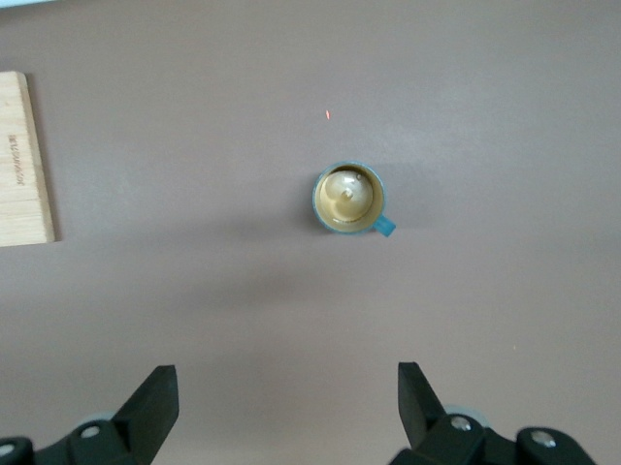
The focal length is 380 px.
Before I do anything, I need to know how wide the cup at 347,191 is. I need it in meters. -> 0.092 m
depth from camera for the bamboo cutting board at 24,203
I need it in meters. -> 0.526 m
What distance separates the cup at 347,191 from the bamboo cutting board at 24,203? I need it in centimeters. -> 45.6 cm
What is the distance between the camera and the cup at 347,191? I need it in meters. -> 0.505 m
